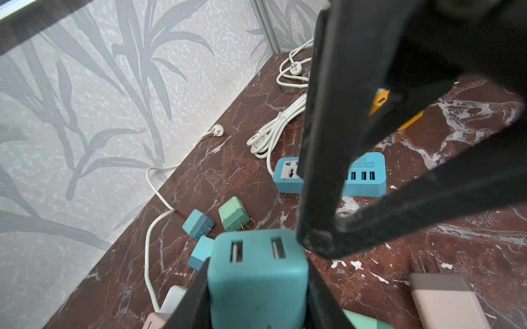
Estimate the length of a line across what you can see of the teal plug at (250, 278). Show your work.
Actual size ≈ 3.8 cm
Edges: (207, 278), (307, 278)
Size in the image = 307 − 207 = 100 px
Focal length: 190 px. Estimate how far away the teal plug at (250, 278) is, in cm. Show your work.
Distance = focal length × actual size / size in the image = 190 × 3.8 / 100 = 7.2 cm
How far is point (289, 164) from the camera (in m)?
0.317
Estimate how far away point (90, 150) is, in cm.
42.5
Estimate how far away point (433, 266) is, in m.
0.189
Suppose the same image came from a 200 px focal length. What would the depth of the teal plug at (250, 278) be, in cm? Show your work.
Distance = focal length × actual size / size in the image = 200 × 3.8 / 100 = 7.6 cm
